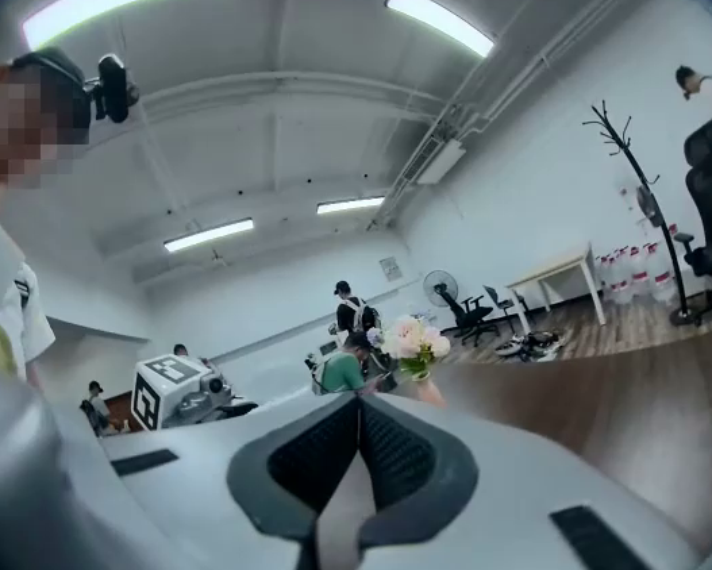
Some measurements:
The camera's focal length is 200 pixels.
the spot at pixel <283, 377> farther than the spot at pixel <484, 127> by ... 1.2 metres
direct distance the spot at pixel <416, 258>–the spot at pixel <484, 127> ... 2.9 metres
nearer the camera, the spot at pixel <243, 116> or the spot at pixel <254, 218> ... the spot at pixel <243, 116>
the spot at pixel <315, 164> compared to the spot at pixel <416, 258>, nearer ... the spot at pixel <315, 164>
the spot at pixel <522, 260> range from camera ... 2.5 metres
d(the spot at pixel <243, 116>, the spot at pixel <315, 164>) ... 1.2 metres
